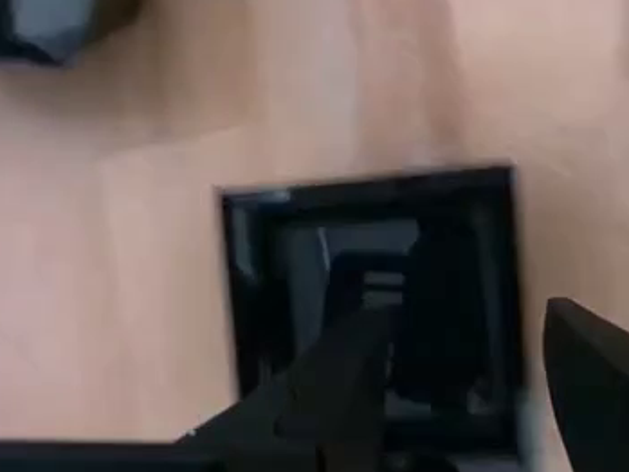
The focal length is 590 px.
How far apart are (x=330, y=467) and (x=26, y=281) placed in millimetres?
133

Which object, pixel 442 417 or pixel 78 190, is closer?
pixel 442 417

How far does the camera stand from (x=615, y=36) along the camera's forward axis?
0.111 m

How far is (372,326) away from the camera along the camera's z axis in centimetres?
9.2

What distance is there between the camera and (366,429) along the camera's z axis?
0.083 meters

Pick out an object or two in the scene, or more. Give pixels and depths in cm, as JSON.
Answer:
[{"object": "small square plate", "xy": [447, 319], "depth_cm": 12.1}]

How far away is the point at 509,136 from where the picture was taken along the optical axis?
0.397 feet

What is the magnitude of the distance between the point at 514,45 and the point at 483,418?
0.080 metres

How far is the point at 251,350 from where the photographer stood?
5.24 inches

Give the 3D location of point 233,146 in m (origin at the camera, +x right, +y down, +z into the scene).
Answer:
(-0.019, -0.022, 0.145)

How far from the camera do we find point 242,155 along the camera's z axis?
14.5 centimetres

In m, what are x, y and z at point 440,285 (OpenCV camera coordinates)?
(0.027, 0.010, 0.121)

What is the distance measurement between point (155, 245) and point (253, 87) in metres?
0.047

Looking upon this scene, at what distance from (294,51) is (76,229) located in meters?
0.075

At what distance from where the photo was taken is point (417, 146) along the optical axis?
5.07 inches

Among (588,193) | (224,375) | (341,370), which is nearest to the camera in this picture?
(341,370)

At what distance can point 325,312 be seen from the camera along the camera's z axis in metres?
0.128
